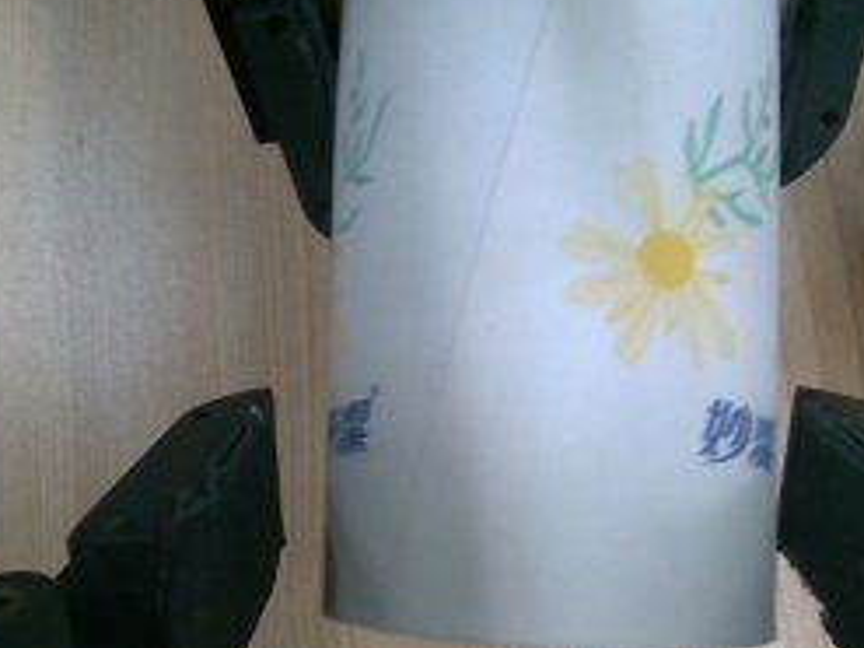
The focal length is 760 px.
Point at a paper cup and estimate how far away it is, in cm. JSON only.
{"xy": [554, 366], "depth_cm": 7.4}
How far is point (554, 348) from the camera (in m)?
0.07
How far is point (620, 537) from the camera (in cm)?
7.6
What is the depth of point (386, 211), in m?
0.08
